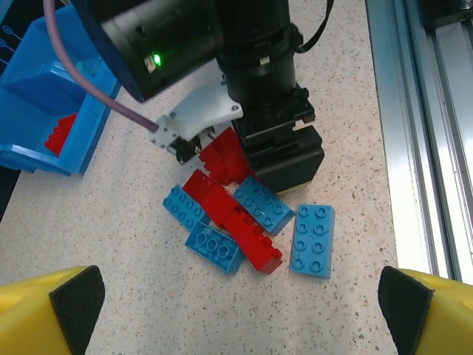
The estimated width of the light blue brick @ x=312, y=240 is 3.4 centimetres.
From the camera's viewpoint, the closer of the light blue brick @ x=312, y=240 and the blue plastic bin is the light blue brick.
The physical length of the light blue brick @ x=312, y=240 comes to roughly 6.3 centimetres.
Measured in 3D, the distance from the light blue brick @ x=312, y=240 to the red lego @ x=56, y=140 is 52.2 centimetres.
